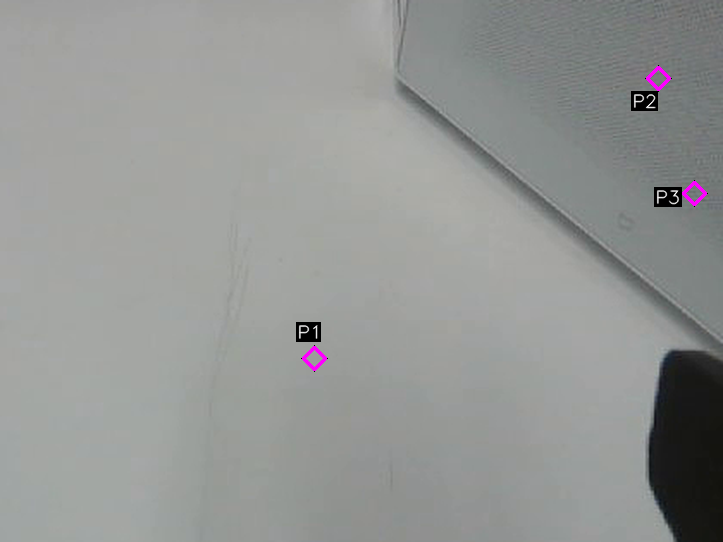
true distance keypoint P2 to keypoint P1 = 14.8 cm
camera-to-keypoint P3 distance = 34.6 cm
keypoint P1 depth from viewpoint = 36.8 cm
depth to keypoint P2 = 33.9 cm
